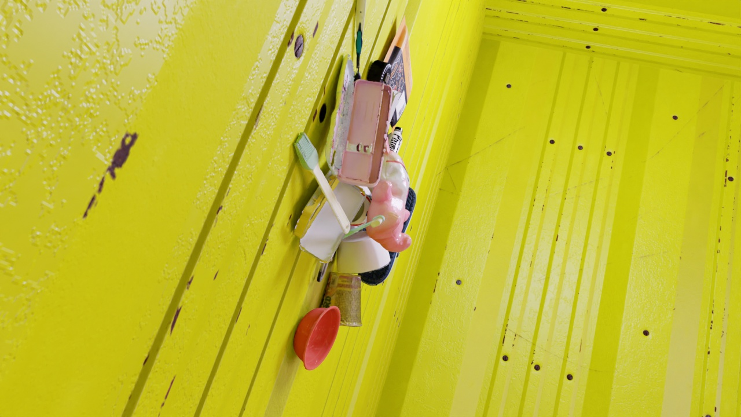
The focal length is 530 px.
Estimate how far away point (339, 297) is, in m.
1.085
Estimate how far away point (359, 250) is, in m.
1.094
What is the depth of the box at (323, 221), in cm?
91.7
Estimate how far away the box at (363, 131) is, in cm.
88.7
